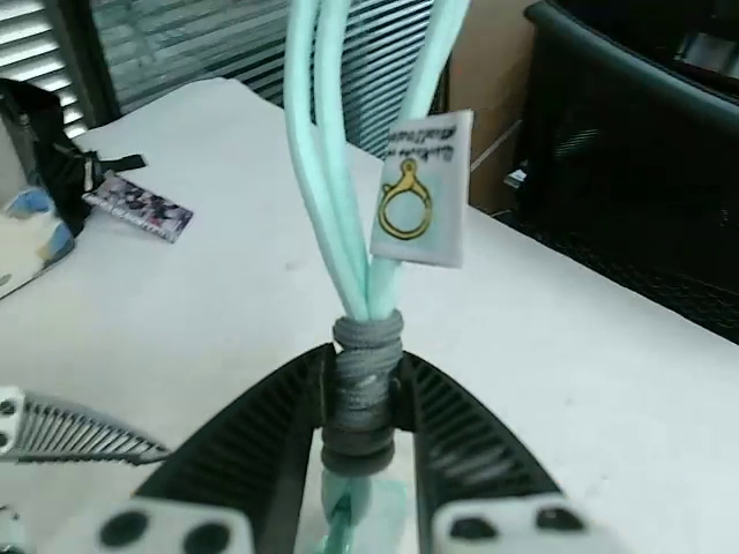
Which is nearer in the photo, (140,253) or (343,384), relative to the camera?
(343,384)

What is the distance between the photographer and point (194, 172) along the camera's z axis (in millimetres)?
612

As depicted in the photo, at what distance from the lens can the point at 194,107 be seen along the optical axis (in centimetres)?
70.0

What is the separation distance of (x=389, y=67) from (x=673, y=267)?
0.704 meters

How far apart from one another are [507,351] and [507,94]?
1.074m

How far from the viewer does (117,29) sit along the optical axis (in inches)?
25.67

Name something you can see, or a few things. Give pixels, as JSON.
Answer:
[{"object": "paper tag", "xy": [424, 191]}, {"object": "grey collar", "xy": [367, 335]}]

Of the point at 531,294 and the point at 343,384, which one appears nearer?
the point at 343,384

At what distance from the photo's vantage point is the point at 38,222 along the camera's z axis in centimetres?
47.0

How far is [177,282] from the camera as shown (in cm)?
50.3

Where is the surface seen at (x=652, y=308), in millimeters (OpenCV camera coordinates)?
(267, 31, 514)

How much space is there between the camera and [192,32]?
2.414 feet

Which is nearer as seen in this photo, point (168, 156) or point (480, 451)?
point (480, 451)

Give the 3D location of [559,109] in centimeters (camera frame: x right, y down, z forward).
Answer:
(20.6, -19.4, 60.3)

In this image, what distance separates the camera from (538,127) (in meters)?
0.675

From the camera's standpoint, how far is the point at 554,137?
2.138ft

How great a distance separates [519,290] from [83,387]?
0.398 meters
